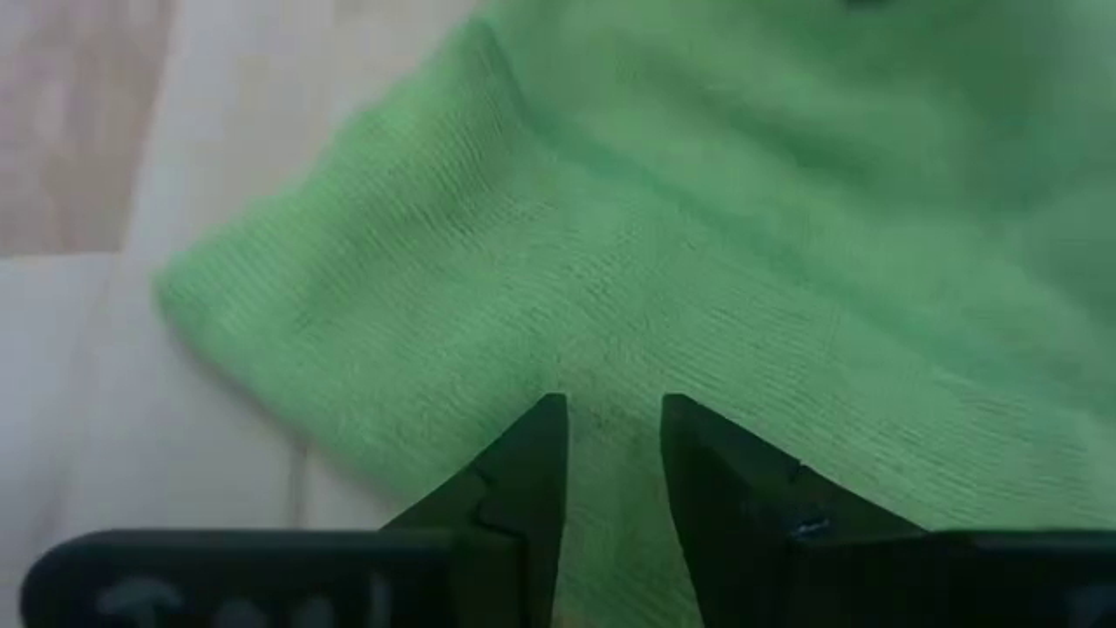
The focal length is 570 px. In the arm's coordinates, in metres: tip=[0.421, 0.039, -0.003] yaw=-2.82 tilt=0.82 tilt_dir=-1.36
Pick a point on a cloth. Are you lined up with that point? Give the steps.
Cloth: pixel (750, 203)
Where the gripper would land if lowered vertically: (613, 416)
Error right in the picture ≈ 0.034 m
Error up in the picture ≈ 0.050 m
Picture right, in the arm's axes = (cos(yaw), sin(yaw)) = (cos(-2.82), sin(-2.82)) = (-0.949, -0.316)
Picture up, in the arm's axes = (-sin(yaw), cos(yaw)) = (0.316, -0.949)
Move = error right × picture right + error up × picture up = 0.034 × (-0.949, -0.316) + 0.050 × (0.316, -0.949) = (-0.016, -0.058) m
Goal = tip + move = (0.421, 0.039) + (-0.016, -0.058) = (0.405, -0.019) m
Distance to move = √((-0.016)² + (-0.058)²) = 0.060 m
Lined up (within 0.02 m)? 0.060 ≥ 0.02, so no
